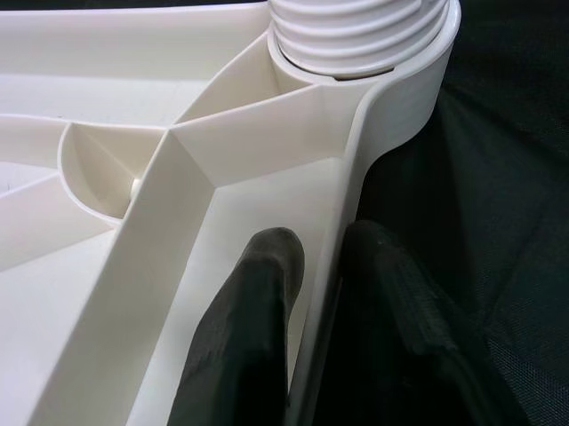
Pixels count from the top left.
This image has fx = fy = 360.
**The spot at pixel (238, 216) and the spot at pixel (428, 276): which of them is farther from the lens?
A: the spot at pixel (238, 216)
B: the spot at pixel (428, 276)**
A

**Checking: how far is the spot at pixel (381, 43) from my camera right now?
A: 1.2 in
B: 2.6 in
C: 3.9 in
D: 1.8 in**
C

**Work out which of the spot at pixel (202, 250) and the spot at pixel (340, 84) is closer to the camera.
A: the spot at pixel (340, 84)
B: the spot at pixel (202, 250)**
A

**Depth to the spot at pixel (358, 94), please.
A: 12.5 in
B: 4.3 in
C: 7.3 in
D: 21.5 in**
B

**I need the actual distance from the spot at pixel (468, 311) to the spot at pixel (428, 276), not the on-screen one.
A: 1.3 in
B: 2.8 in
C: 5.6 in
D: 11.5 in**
A

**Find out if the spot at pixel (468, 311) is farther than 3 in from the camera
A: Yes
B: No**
A

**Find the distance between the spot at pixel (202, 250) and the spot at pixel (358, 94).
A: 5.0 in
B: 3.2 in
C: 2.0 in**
B

